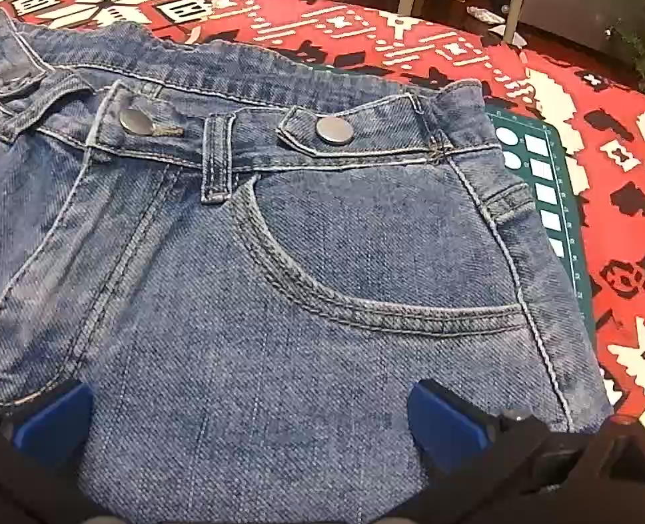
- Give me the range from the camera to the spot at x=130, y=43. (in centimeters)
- 23.9 cm
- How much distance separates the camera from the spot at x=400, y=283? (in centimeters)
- 17.9 cm
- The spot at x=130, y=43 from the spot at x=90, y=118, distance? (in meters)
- 0.070 m
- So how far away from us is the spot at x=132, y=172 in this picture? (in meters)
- 0.186 m
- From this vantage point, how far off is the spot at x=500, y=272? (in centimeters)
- 18.8 cm
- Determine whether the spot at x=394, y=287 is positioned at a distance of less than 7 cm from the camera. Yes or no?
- no
